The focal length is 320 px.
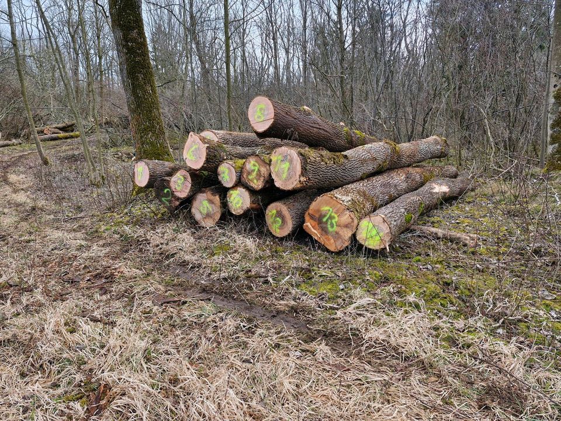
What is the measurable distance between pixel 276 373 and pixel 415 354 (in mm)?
1015

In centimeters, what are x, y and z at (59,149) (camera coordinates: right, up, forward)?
(-956, 264, 1386)

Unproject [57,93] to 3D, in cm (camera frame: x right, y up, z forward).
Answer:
(-1232, 644, 1772)

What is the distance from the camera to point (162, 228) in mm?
4699

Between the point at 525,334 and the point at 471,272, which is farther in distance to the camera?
the point at 471,272

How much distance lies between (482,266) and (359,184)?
1826 millimetres

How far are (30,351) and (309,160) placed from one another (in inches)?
125

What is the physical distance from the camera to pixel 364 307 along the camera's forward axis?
2.83 meters

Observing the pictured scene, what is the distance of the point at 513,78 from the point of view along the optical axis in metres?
7.76

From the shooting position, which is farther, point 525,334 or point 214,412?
point 525,334

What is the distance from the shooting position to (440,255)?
3.72 metres

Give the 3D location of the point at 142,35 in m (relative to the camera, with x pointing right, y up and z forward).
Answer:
(-2.53, 3.21, 5.88)

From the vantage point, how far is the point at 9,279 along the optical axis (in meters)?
3.47

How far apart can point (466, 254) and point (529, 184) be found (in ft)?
3.54

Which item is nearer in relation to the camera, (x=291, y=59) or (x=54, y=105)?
(x=291, y=59)

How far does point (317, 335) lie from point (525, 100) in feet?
27.5

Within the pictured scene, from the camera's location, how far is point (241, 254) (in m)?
3.90

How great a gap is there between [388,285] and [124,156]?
458 inches

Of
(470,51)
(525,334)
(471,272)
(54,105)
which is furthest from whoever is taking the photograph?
(54,105)

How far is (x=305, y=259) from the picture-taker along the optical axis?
147 inches

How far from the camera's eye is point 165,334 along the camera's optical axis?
8.23ft

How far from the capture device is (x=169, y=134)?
41.0 feet

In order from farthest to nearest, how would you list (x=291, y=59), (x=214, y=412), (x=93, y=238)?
(x=291, y=59) → (x=93, y=238) → (x=214, y=412)
